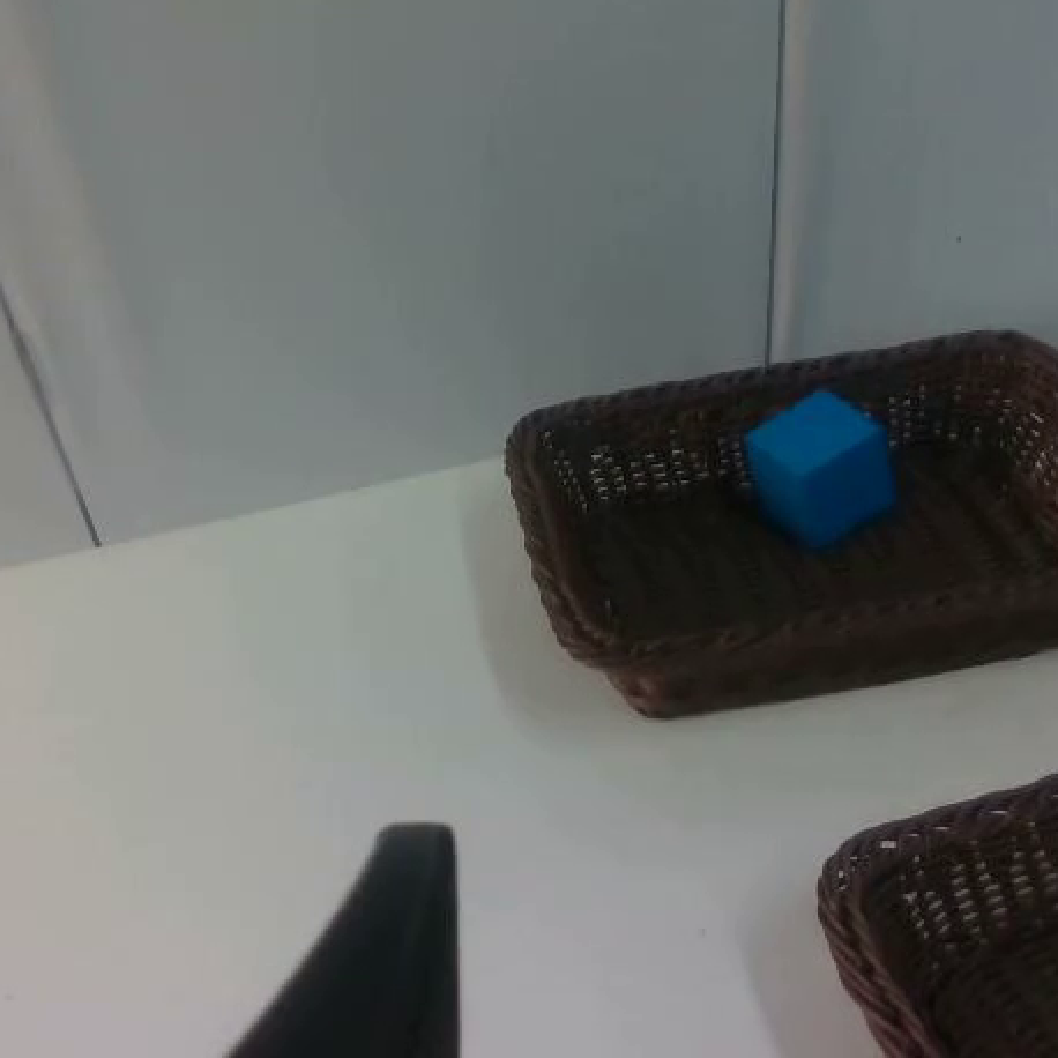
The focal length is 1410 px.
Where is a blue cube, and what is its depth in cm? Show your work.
Pixel: (821, 456)
Edge pixels: (761, 504), (885, 432)
Apparent size = √((885 − 761)² + (504 − 432)²) = 143 px
Physical size ≈ 7.0 cm
Depth = focal length × physical size / apparent size = 1410 × 7.0 / 143 = 69.0 cm
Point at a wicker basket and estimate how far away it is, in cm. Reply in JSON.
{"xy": [1038, 520], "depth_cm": 71.0}
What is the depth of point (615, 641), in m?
0.600
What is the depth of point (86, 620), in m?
0.748
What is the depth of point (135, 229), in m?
0.678
